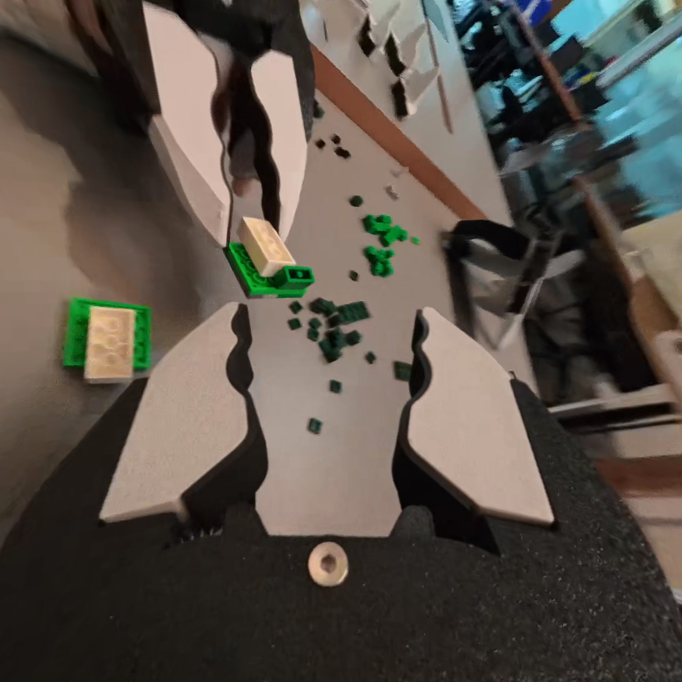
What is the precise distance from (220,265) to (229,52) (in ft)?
0.36

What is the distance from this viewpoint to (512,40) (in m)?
2.56

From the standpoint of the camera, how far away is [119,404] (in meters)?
0.08

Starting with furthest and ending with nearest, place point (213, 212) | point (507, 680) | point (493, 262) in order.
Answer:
point (493, 262)
point (213, 212)
point (507, 680)

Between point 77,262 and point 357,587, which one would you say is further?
point 77,262

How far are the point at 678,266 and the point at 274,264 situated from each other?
0.981 feet

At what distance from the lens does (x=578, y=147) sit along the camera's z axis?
4404 millimetres

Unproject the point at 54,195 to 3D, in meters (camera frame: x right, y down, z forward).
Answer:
(-0.144, -0.074, 0.162)

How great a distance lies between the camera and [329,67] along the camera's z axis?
359 millimetres

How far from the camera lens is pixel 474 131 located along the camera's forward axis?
0.68 meters

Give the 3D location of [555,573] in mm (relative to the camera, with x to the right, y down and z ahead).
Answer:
(33, 36, 54)

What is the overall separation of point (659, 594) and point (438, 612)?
0.116 feet

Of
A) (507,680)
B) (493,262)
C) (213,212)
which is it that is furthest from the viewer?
(493,262)

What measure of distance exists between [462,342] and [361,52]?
49.3cm

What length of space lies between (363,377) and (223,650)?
22.4 cm

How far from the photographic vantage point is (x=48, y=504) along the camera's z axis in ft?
0.20

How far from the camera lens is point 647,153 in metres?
3.78

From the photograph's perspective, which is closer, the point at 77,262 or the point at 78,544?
the point at 78,544

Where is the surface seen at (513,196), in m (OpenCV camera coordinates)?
(1.996, -1.701, 3.907)

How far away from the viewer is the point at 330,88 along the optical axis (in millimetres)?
375

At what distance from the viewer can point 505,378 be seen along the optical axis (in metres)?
0.09

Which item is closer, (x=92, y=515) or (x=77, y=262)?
(x=92, y=515)

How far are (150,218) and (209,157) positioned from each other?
7.5 centimetres
